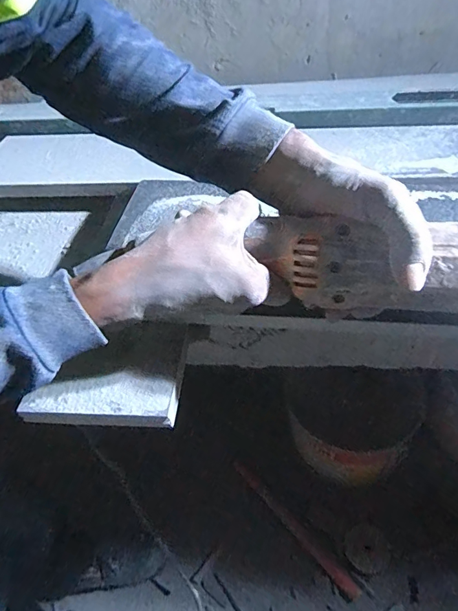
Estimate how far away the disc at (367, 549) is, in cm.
90.5
